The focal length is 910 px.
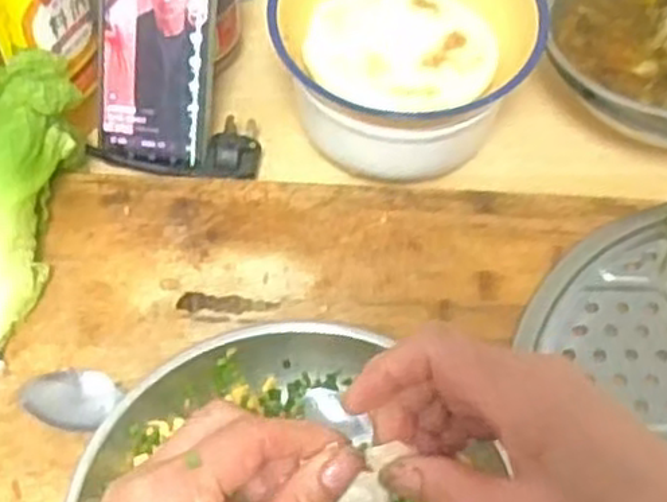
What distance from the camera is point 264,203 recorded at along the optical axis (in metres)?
0.600

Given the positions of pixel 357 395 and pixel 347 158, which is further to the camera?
pixel 347 158

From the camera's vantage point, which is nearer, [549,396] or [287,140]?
[549,396]

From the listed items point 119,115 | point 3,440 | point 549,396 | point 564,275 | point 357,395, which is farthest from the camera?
point 119,115

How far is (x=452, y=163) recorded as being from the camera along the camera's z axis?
0.643 metres

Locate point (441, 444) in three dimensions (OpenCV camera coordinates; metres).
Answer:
(0.042, 0.074, 0.348)

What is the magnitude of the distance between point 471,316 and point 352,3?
231 millimetres

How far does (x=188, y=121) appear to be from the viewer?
62.7 cm

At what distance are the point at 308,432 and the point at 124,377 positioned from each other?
232 millimetres

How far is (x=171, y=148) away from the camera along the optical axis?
0.632 m

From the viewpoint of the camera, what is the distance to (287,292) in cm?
56.2

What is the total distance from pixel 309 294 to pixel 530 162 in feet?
0.682

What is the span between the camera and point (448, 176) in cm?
64.6

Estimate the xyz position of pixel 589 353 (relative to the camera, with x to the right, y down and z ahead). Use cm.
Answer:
(15.1, 6.0, 53.3)

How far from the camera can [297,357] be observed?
1.688 feet

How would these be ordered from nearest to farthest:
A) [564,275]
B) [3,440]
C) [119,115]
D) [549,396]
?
[549,396] → [3,440] → [564,275] → [119,115]

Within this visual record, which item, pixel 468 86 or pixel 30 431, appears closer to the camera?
pixel 30 431

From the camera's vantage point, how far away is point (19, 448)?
0.501m

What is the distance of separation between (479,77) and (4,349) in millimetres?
336

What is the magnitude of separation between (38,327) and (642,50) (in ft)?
1.491

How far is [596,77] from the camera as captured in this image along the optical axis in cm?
63.7

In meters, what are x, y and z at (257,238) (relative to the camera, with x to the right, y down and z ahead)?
(-0.049, -0.008, 0.587)

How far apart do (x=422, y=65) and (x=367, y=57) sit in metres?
0.036
